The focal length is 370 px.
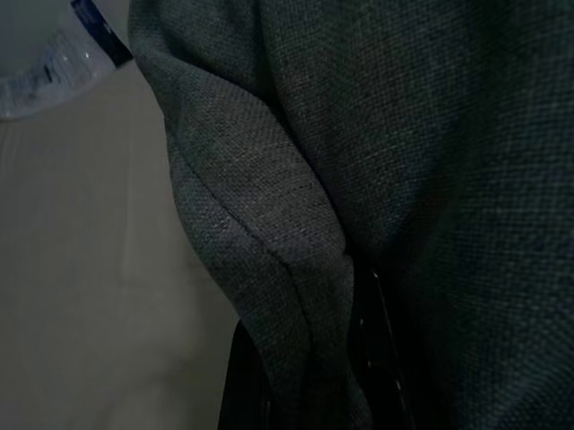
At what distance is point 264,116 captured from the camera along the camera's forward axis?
0.074 m

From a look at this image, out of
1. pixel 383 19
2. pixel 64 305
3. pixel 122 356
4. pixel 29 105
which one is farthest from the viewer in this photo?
pixel 29 105

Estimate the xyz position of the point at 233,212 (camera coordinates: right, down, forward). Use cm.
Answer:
(-1.0, -0.1, 6.4)

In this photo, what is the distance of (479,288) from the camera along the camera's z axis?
0.182 feet

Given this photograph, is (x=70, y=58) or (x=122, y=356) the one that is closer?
(x=122, y=356)

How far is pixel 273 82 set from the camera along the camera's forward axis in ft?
0.250

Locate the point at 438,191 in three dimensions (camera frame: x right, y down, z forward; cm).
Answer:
(2.5, -0.4, 6.3)

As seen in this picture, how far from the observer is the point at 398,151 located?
0.212ft

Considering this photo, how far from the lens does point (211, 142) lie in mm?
70

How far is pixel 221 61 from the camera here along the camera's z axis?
8.1 centimetres

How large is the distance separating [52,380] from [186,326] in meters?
0.152

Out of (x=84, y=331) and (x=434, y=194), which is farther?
(x=84, y=331)

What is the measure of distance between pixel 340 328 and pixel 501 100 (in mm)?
46

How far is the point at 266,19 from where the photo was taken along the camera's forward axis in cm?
6.9

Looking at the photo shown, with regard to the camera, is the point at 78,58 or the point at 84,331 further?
the point at 78,58

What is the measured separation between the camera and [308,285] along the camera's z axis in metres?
0.063

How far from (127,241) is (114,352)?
134mm

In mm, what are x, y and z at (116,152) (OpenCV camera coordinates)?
(-264, -97, 559)

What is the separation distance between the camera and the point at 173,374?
34.3 cm

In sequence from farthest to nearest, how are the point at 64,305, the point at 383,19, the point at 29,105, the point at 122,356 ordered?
the point at 29,105, the point at 64,305, the point at 122,356, the point at 383,19

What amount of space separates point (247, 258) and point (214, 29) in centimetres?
5.2
